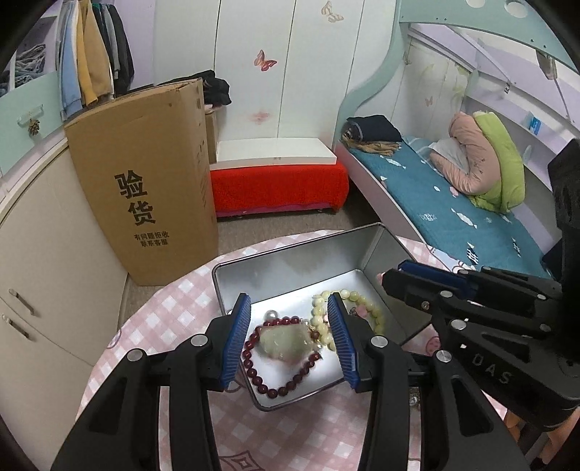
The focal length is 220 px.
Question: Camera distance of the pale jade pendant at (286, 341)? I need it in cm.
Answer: The pale jade pendant at (286, 341) sits about 16.9 centimetres away.

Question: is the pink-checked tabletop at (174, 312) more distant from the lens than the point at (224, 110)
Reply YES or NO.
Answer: NO

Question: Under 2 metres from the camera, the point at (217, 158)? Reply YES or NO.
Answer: YES

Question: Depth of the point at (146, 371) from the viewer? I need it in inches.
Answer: 2.3 inches, roughly.

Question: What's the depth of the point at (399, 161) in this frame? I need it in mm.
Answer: That's 1176 millimetres.

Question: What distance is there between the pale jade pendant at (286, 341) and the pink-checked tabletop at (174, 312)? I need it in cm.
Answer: They're about 10.6 centimetres apart.

